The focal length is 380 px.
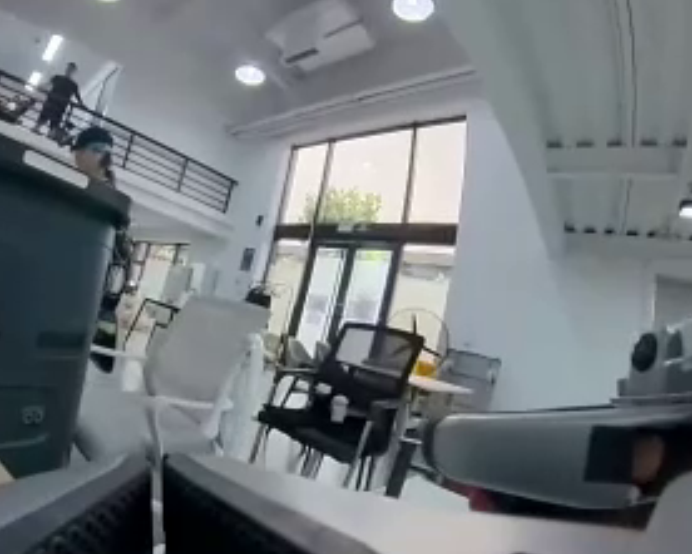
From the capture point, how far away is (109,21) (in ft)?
13.558

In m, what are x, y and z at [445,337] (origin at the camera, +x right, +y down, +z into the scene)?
(1.175, 0.691, 4.793)

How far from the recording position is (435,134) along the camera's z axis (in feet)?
19.150

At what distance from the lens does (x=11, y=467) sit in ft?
1.501

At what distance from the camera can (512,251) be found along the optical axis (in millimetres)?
4868

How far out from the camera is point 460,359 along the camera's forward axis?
4.614 m

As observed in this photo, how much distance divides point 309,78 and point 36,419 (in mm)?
6677

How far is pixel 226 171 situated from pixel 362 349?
219.09 inches

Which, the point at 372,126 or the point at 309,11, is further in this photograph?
the point at 372,126

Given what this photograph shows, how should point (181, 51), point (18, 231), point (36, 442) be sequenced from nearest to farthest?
point (18, 231), point (36, 442), point (181, 51)

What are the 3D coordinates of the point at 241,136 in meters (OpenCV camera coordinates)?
(-1.762, -2.629, 6.664)

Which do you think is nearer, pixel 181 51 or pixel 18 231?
pixel 18 231

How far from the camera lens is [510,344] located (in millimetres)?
4616

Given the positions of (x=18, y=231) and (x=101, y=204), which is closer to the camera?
(x=18, y=231)

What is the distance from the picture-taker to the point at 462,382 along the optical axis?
4.517 m

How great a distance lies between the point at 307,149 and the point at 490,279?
3780mm

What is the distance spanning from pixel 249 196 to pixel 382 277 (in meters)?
2.805

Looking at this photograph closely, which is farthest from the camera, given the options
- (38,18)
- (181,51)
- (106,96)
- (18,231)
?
(181,51)

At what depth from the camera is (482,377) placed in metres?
4.448

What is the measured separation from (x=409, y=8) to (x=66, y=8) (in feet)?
15.406

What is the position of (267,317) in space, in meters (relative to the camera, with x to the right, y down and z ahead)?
(-0.237, 0.127, 1.182)

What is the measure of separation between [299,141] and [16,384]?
21.997ft

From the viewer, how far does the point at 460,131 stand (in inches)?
224.08
